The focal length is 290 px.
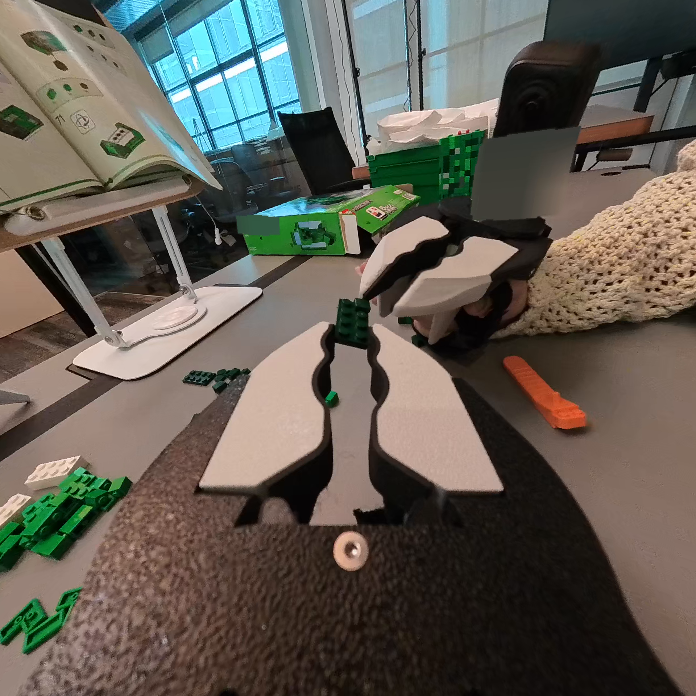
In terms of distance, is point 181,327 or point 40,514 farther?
point 181,327

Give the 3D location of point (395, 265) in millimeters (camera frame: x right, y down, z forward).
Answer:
(25, -44, 156)

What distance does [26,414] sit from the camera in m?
0.303

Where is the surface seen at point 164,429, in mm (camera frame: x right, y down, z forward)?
(-155, 69, 246)

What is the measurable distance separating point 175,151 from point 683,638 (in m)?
0.540

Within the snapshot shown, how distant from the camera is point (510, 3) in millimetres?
2868

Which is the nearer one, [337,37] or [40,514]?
[40,514]

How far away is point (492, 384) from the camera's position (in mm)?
220

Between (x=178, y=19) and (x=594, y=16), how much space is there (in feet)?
17.192

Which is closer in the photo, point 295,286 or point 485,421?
point 485,421

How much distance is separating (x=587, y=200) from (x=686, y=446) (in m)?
0.561

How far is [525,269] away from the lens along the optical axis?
0.538ft

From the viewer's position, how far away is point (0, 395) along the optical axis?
0.960 feet

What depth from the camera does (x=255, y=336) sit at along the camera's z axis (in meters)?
0.349

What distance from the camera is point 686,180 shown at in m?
0.230

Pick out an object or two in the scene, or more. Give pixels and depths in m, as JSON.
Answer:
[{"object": "grey worktop", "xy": [602, 482], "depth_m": 0.152}, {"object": "dark green plate", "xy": [353, 320], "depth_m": 0.143}, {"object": "opened green box", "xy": [301, 231], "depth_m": 0.553}, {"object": "instruction booklet", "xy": [75, 102], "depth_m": 0.277}, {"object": "stand", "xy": [165, 327], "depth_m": 0.395}, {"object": "orange brick separator", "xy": [544, 393], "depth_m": 0.196}]

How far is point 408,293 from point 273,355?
0.074m

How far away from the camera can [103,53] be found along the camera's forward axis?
0.344 m
